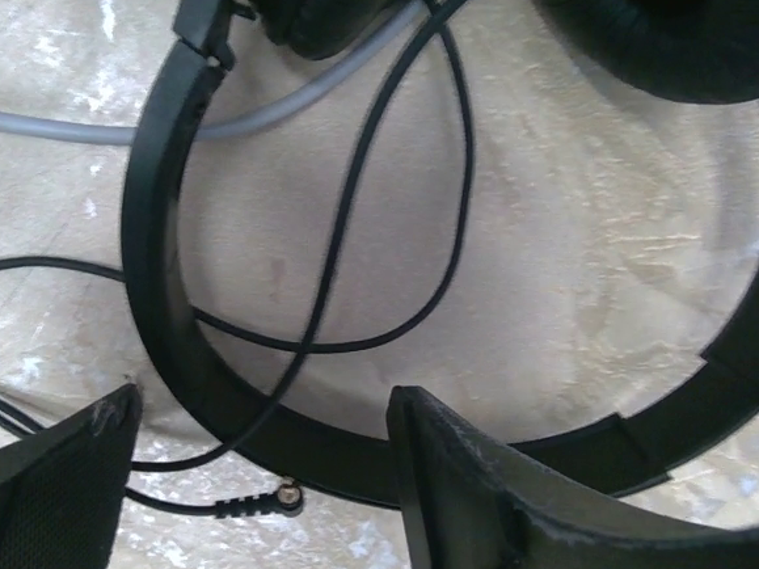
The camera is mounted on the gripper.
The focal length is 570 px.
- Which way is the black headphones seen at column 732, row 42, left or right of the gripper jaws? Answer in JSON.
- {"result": "right"}
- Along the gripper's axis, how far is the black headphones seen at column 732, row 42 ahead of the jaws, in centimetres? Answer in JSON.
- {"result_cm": 2.3}
